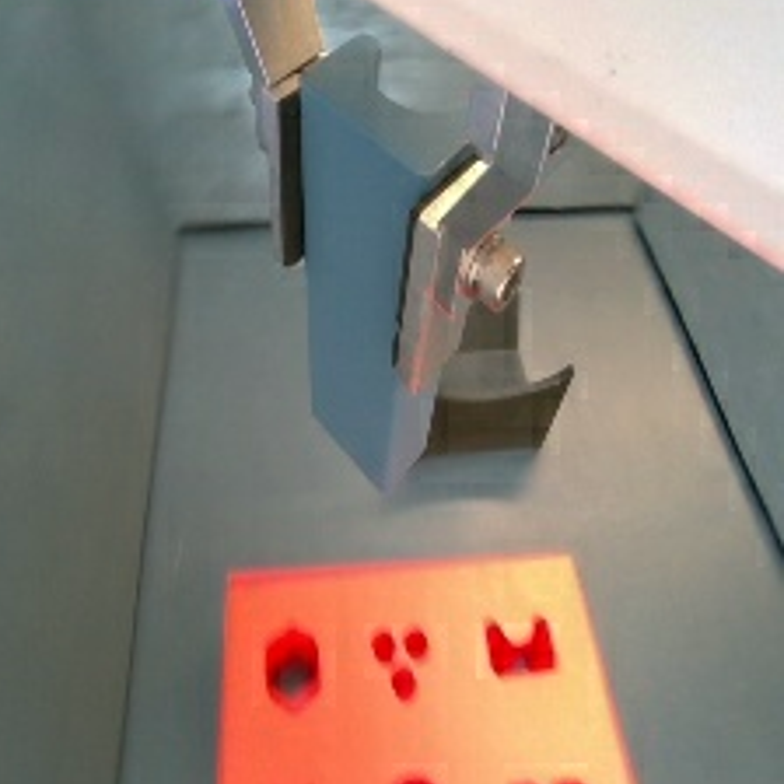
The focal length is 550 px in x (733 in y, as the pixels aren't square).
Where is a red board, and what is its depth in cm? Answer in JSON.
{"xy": [474, 694], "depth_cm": 32.5}
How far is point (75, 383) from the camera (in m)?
0.411
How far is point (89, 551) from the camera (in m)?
0.376
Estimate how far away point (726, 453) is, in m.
0.465
